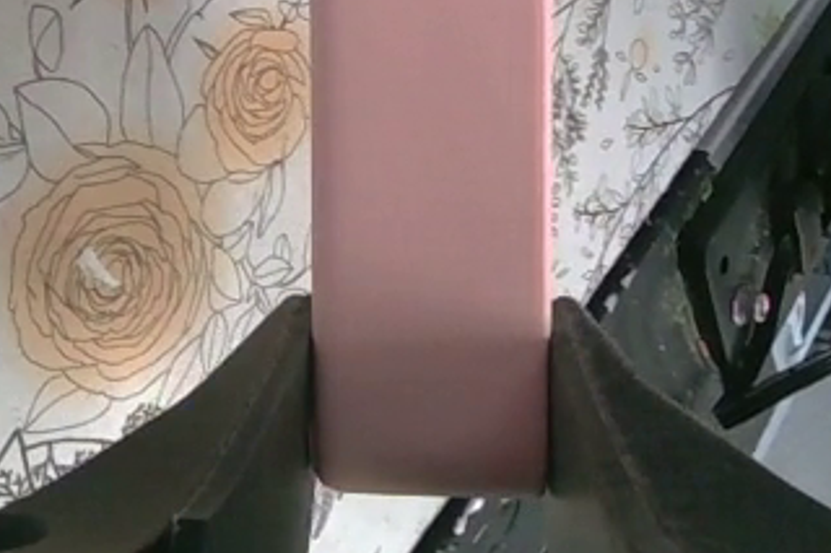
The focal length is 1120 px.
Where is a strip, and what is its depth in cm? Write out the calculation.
Pixel: (429, 6)
Endpoints: (313, 17), (552, 15)
Apparent size = sqrt((552 - 313)^2 + (17 - 15)^2) = 239 px
True size ≈ 2.6 cm
Distance = focal length * true size / apparent size = 1120 * 2.6 / 239 = 12.2 cm
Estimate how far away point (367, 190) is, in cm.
12.4
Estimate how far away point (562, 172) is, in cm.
28.7
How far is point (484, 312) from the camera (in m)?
0.125
